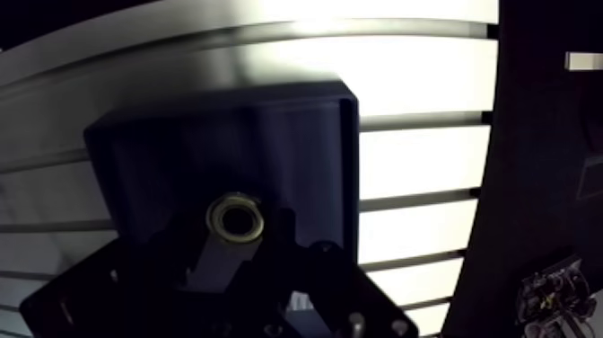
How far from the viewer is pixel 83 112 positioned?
0.161 meters

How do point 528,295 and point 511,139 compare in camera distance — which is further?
point 528,295

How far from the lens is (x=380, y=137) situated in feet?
0.582

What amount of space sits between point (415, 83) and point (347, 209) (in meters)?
0.074

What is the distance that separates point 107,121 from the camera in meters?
0.142

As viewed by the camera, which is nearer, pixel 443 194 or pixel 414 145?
pixel 414 145

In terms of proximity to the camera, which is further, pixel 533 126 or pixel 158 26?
pixel 533 126

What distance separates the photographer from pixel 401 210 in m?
0.200

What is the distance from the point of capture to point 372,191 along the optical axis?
0.630ft

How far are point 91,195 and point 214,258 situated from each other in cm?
8.8

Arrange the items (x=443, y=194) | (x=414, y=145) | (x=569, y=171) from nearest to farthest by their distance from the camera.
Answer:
1. (x=414, y=145)
2. (x=443, y=194)
3. (x=569, y=171)

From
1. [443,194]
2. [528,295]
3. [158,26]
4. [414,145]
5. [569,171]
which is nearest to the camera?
[158,26]

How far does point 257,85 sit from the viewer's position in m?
0.162

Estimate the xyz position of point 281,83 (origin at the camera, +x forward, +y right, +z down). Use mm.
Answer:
(162, -8, -46)

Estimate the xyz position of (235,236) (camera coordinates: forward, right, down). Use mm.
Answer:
(178, -33, 31)

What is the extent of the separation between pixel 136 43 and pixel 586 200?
2.106 meters

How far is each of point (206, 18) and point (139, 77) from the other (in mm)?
46

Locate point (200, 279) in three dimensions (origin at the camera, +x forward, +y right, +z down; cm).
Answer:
(21.1, -6.3, 6.5)

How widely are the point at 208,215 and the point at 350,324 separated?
0.104m

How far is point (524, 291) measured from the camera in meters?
1.549

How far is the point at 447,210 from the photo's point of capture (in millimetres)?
202

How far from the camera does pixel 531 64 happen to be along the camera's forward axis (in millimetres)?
1057

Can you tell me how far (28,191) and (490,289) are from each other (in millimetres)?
2006
